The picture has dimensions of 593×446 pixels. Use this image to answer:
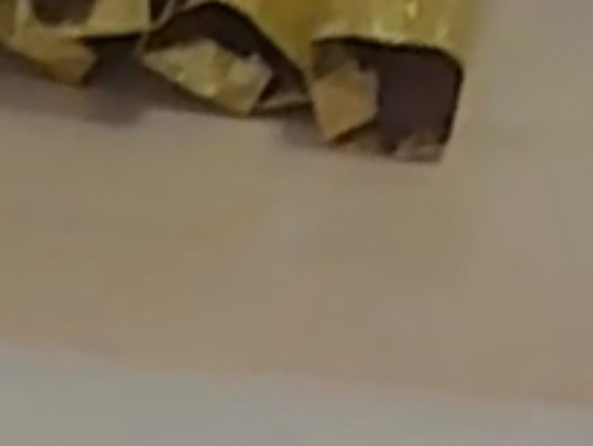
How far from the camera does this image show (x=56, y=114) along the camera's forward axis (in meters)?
0.359

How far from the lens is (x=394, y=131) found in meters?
0.349

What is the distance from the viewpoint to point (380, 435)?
29.7 centimetres

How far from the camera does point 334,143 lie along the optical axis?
0.349 metres

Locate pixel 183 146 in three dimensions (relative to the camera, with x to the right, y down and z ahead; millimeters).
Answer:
(-22, -15, 351)

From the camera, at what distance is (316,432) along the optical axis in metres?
0.298

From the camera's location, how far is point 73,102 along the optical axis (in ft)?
1.182

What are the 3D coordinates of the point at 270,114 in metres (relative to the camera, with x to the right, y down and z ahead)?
(-0.005, -0.022, 0.354)

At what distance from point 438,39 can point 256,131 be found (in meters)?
0.046

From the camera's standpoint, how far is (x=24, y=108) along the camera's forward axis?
0.361 metres

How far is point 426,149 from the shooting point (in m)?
0.345

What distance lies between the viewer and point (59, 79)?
36.4 cm

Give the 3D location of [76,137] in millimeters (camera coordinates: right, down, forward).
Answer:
(-44, -17, 356)
